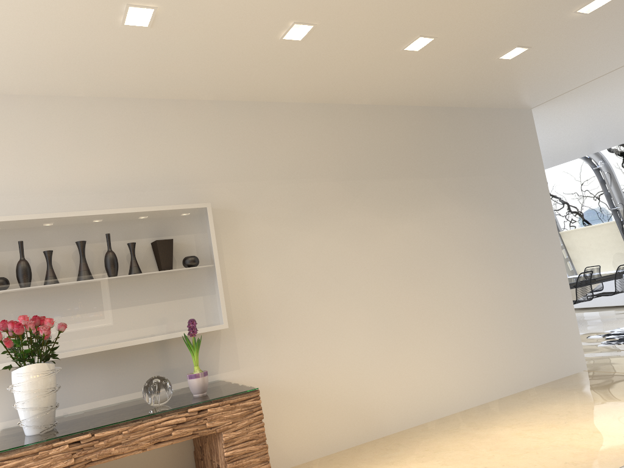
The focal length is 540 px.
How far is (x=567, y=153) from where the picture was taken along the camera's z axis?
917cm

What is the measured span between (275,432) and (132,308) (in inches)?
56.7

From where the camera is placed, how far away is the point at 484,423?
4.40 m

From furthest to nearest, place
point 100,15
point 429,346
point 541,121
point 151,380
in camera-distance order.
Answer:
point 541,121, point 429,346, point 151,380, point 100,15

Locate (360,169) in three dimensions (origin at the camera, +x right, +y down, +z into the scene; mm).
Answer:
(435, -582, 4848)

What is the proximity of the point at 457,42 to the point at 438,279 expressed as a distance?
2.12 metres

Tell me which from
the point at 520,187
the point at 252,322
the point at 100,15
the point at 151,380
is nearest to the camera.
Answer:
the point at 100,15

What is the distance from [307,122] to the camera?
4.67 m

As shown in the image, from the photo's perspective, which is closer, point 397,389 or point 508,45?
point 508,45

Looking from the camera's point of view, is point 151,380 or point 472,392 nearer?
point 151,380

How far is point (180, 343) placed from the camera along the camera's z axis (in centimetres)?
386

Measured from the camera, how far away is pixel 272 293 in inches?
167

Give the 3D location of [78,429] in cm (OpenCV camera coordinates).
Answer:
(-123, 103, 286)

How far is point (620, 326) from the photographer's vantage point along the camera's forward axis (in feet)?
27.6

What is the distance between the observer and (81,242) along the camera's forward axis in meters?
3.52

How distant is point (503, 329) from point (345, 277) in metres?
1.84

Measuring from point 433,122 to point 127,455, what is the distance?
4.01m

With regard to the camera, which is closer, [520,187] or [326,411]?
[326,411]

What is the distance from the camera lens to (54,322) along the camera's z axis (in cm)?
337

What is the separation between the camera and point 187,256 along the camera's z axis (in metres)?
3.82

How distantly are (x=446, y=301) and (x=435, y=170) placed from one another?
127 cm

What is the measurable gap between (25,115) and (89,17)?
1122mm

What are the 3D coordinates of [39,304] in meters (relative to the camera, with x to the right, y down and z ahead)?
(-1.69, 0.44, 3.35)
